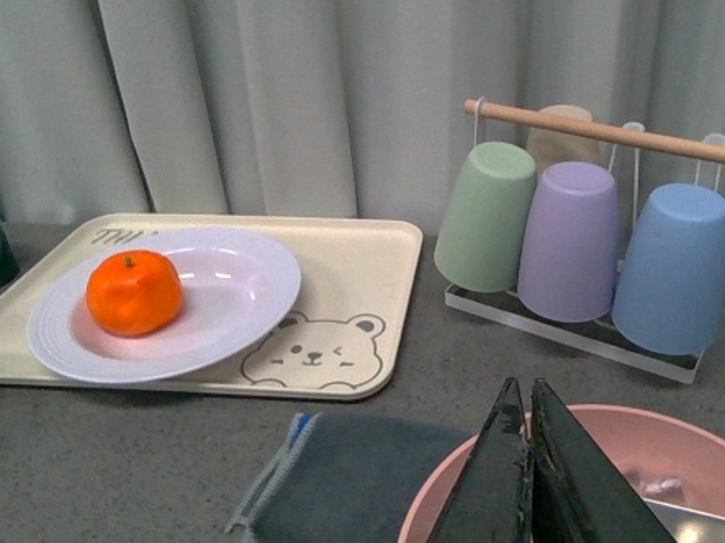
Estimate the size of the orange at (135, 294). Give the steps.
Real size ≈ 7.3 cm
Edge pixels: (115, 254), (153, 330)
Size in pixels = √((153 − 115)² + (330 − 254)²) = 85 px
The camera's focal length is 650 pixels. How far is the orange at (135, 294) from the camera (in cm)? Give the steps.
Distance from the camera = focal length × real size ÷ size in pixels = 650 × 7.3 ÷ 85 = 55.8 cm
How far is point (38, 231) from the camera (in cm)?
74.5
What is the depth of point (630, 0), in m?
0.596
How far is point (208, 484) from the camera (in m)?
0.439
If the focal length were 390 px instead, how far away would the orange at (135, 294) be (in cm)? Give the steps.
Distance from the camera = focal length × real size ÷ size in pixels = 390 × 7.3 ÷ 85 = 33.5 cm
